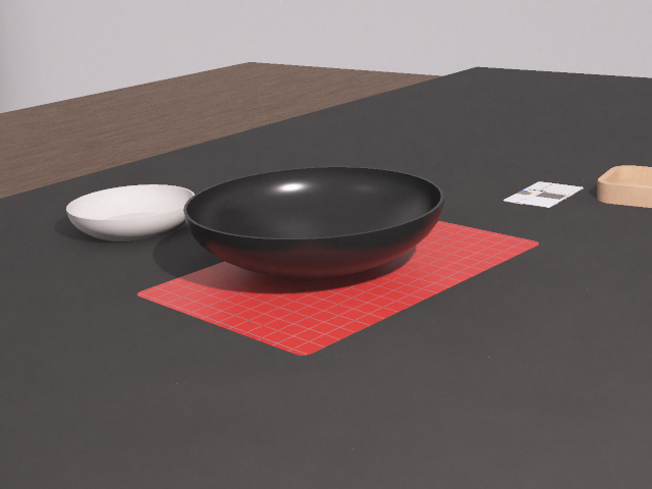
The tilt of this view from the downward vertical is 72°.
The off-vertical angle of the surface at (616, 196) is 0°.
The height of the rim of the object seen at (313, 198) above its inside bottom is 59 mm.
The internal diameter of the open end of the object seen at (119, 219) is 126 mm.
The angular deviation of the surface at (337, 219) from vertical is 61°.
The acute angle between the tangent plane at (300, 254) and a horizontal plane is 71°.
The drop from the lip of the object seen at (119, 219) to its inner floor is 26 mm.
